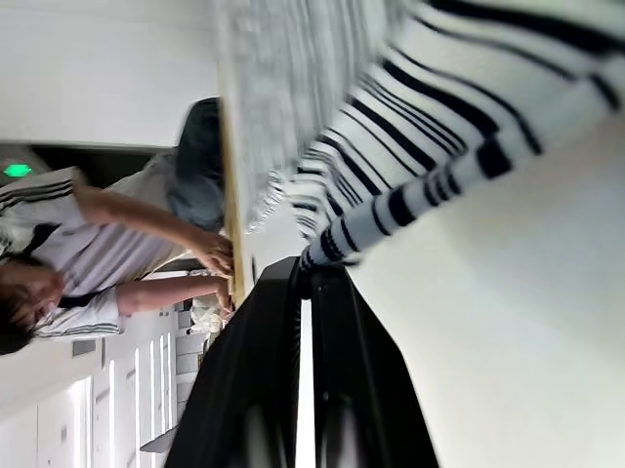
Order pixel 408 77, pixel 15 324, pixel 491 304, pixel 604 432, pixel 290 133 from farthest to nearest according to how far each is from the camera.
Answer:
pixel 15 324 > pixel 290 133 > pixel 408 77 > pixel 491 304 > pixel 604 432

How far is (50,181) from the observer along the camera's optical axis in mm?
815

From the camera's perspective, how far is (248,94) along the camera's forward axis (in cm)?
32.7

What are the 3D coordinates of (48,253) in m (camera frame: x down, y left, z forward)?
(0.012, 0.749, 0.833)

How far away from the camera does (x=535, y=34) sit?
71mm

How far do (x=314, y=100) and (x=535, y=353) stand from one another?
0.535ft

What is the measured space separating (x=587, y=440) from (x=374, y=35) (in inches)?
5.83

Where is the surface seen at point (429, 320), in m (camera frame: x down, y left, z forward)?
(0.025, -0.041, 0.104)

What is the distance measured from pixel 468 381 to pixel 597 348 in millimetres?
38

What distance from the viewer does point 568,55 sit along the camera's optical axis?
0.066 meters

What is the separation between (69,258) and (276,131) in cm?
93.7

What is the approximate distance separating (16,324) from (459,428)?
1.019 m

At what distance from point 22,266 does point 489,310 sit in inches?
43.03

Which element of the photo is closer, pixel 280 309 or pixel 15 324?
pixel 280 309

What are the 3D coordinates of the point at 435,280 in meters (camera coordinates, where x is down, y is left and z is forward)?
(0.010, -0.041, 0.101)

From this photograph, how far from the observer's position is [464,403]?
0.092 metres

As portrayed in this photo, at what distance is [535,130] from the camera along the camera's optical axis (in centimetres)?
7.3

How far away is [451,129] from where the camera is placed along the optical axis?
95 millimetres

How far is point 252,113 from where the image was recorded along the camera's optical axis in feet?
1.041

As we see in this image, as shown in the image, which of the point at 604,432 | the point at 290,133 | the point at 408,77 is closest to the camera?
the point at 604,432

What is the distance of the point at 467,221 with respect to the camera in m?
0.089

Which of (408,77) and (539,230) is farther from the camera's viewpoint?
(408,77)

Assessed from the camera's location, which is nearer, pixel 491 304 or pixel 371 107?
pixel 491 304
